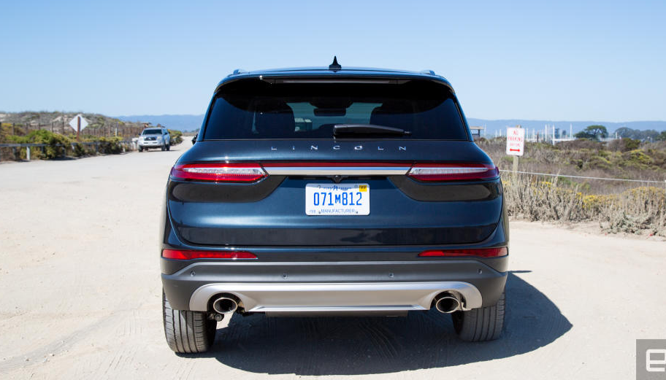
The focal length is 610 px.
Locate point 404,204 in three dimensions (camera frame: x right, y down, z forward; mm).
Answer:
(388, 79, 3309)

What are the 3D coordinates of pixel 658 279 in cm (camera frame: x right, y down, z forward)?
(341, 94, 637)

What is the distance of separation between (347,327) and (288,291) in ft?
5.00

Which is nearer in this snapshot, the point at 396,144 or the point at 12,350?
the point at 396,144

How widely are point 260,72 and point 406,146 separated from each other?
109 cm

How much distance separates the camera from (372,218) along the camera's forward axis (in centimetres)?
329

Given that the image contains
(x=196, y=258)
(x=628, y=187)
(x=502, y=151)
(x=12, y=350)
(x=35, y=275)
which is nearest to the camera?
(x=196, y=258)

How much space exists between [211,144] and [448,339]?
2204 mm

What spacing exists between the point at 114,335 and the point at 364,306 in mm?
2099

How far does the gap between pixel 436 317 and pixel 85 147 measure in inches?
1419

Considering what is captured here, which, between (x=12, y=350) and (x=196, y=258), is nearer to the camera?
(x=196, y=258)

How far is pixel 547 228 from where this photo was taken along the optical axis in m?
10.4

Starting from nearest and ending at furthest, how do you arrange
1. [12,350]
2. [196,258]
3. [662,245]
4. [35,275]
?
[196,258] < [12,350] < [35,275] < [662,245]

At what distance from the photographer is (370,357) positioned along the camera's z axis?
3.97 metres

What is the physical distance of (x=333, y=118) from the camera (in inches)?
148

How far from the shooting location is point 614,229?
9.91 meters

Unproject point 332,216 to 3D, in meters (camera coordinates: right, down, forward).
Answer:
(0.00, 0.14, 3.28)

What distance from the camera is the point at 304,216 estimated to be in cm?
327

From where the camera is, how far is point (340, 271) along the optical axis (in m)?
3.30

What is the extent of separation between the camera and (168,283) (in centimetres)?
344

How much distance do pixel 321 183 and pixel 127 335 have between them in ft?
6.97

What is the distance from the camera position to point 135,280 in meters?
6.15

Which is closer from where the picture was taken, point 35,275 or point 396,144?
point 396,144
